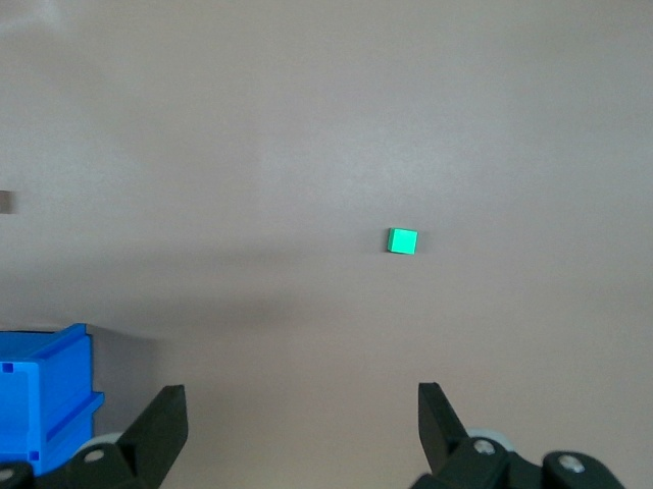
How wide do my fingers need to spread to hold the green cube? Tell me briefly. Around 4.2cm across.
